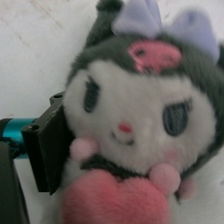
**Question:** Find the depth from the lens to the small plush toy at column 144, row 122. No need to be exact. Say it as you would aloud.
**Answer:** Three inches

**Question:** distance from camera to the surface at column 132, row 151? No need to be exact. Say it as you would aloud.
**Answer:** Three inches

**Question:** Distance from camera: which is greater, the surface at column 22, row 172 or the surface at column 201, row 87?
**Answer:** The surface at column 22, row 172

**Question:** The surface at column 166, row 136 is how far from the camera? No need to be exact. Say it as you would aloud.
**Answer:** Three inches

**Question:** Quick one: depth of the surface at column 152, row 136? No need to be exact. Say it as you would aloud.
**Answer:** Three inches

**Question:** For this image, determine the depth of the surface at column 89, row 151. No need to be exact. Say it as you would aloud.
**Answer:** Three inches

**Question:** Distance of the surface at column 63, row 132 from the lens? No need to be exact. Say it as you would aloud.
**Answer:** Three inches

